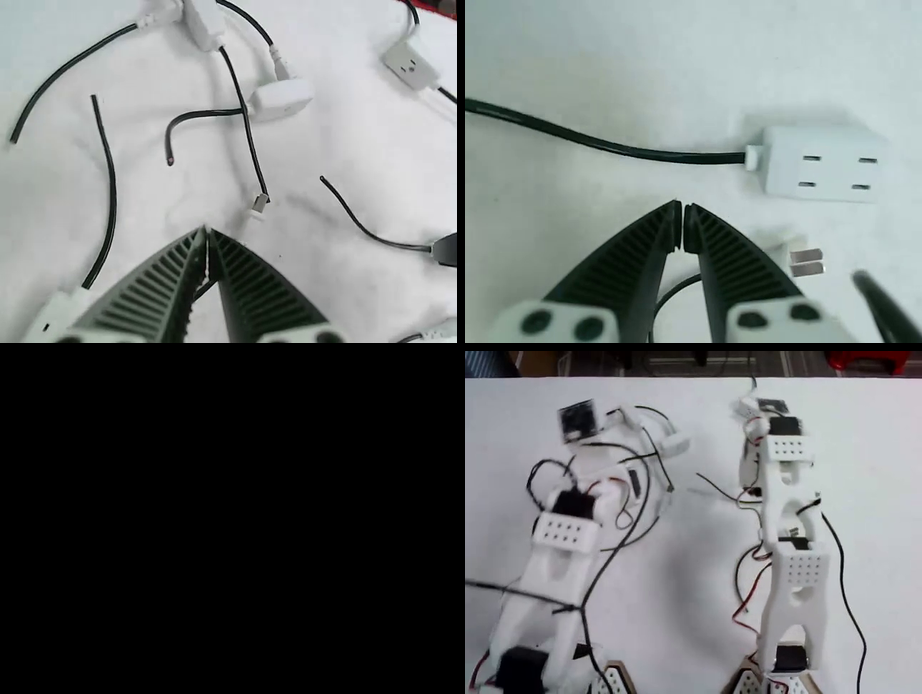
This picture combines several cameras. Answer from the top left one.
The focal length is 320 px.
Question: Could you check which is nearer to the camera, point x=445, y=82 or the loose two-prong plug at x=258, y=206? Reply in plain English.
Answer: That would be the loose two-prong plug at x=258, y=206.

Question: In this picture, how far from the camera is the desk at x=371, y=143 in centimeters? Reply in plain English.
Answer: 30.5 centimetres, roughly.

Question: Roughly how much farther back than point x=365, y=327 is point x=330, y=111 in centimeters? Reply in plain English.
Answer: by 4.9 centimetres

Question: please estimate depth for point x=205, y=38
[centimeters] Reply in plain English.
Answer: Roughly 27.4 centimetres from the viewpoint.

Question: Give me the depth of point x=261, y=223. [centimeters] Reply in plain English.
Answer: 25.5 centimetres, roughly.

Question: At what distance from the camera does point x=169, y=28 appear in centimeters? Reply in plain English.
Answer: Estimated at 28.0 centimetres.

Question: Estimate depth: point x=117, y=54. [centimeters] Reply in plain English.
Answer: That's 26.1 centimetres.

